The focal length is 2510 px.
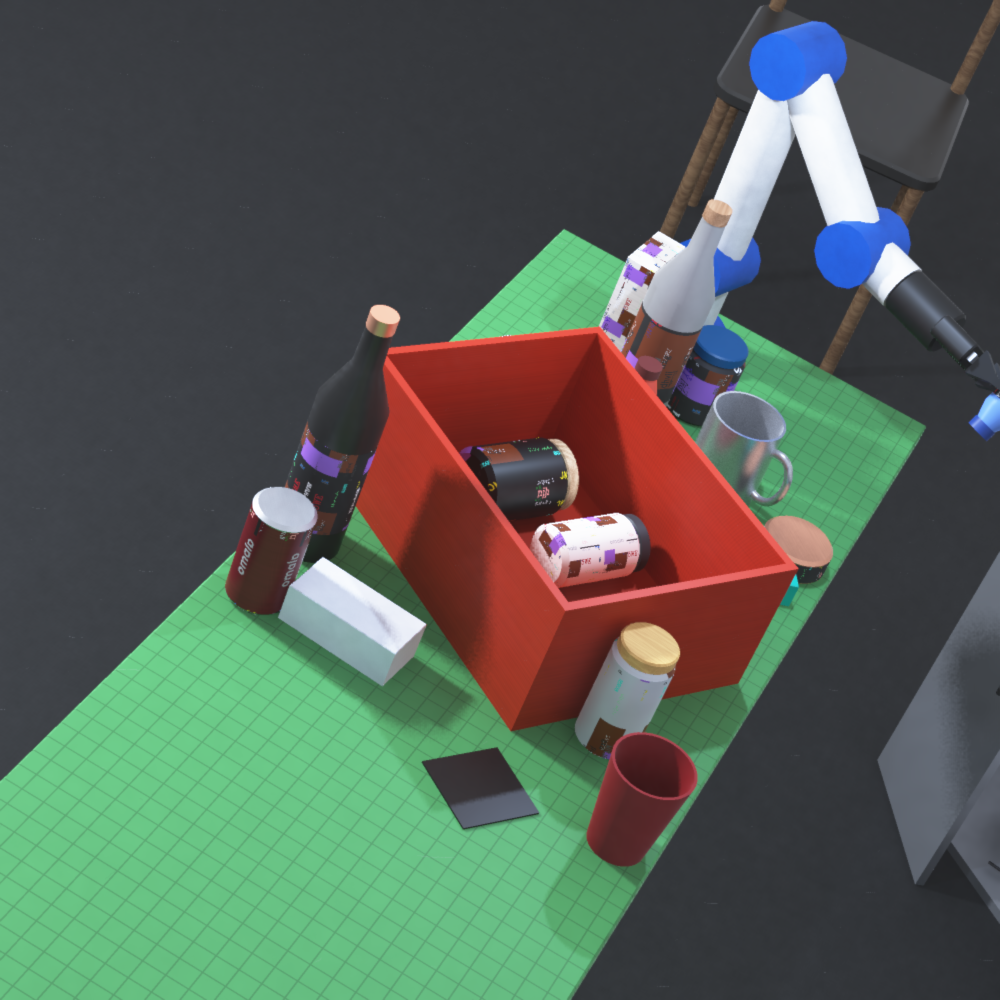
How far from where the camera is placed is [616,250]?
4.86 metres

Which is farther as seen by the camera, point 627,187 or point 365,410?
point 627,187

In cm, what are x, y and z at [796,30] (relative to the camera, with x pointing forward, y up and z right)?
(289.6, 54.1, 34.2)

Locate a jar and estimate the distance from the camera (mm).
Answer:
[627, 687], 2470 mm

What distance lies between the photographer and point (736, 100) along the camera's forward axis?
177.26 inches

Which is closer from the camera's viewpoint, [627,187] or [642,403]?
[642,403]

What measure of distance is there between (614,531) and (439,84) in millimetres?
2594

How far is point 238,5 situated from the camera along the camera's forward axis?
511.9cm

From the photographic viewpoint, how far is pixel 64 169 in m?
4.48

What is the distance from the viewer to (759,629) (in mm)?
2636

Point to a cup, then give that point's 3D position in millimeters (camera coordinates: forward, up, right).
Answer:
(639, 796), at (2353, -278, 131)

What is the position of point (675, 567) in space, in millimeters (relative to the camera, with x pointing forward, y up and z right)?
(2742, -74, 191)

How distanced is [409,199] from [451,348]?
2.11 meters

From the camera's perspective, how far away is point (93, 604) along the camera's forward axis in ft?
12.01

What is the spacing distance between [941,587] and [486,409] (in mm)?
1759

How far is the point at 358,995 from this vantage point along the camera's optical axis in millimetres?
2205

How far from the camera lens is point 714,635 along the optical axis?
2597mm

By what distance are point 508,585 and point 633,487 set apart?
33.7cm

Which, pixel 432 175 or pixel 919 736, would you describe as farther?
pixel 432 175
